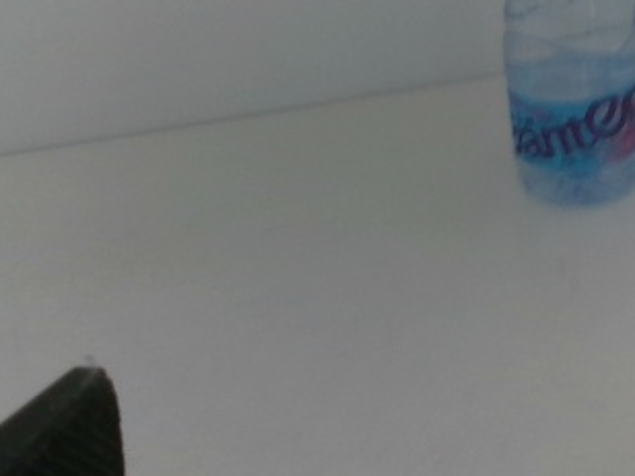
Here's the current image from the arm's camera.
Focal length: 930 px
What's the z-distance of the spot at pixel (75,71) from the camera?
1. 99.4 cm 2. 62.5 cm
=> 2
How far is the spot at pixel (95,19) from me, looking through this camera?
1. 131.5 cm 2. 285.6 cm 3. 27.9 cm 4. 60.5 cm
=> 4
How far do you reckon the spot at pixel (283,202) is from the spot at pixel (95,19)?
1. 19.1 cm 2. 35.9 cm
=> 1
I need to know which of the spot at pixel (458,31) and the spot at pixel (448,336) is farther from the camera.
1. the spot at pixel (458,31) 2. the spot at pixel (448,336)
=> 1
